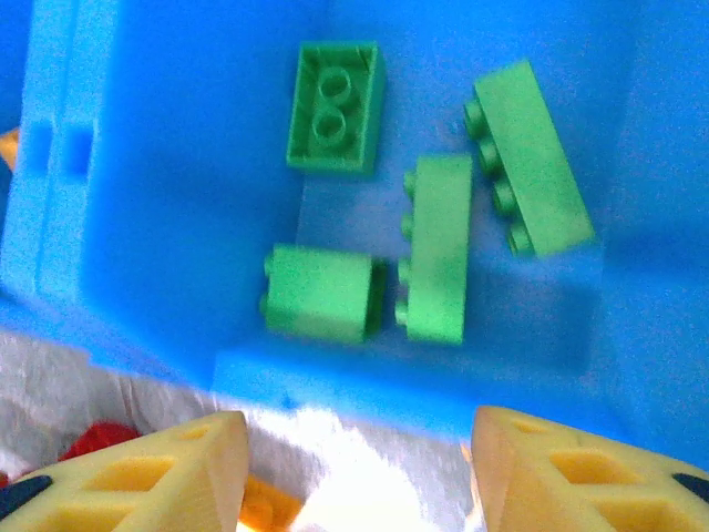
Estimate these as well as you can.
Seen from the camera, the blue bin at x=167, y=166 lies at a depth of 111mm.
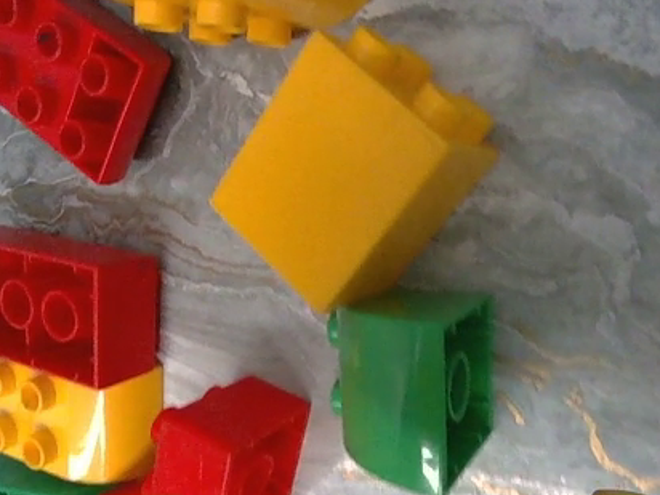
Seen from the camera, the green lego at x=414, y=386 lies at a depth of 106mm.
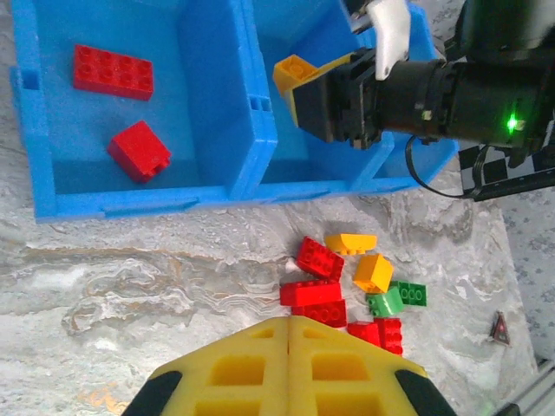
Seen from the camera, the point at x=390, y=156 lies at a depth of 513mm.
